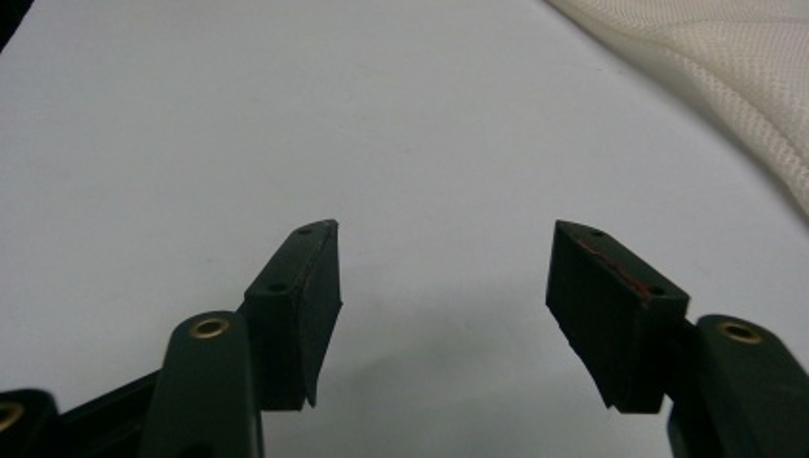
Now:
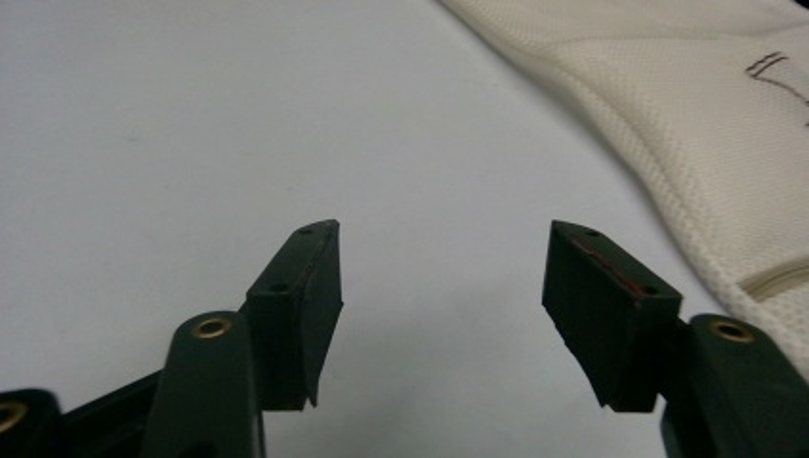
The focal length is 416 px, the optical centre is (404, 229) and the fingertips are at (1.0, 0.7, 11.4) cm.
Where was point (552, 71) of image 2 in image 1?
[663, 54]
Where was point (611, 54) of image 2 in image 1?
[733, 36]
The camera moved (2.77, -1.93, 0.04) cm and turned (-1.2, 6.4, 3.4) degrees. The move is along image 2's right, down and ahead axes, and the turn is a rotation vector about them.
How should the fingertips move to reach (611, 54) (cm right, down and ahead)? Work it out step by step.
Same point in image 1: (733, 36)
Lens distortion: small
Without the rotation = (733, 36) rotated by (1.2, -6.4, -3.4) degrees = (655, 24)
Parallax in x = 655 - 611 = 44 px
Pixels from centre = 655 - 404 = 251 px
Depth = (focal length * move right - pixels from centre * move ahead) / parallax = (416 * 2.77 - 251 * 0.04) / 44 = (1152.32 - 10.04) / 44 = 1142.28 / 44 = 26.0 cm
Right of the camera ≈ 13.1 cm
Down from the camera ≈ -11.0 cm
From the fingertips = (right, down, depth) - fingertips = (13.1, -11.0, 26.0) - (1.0, 0.7, 11.4) = (12.1, -11.7, 14.6) cm
Between the fingers? no
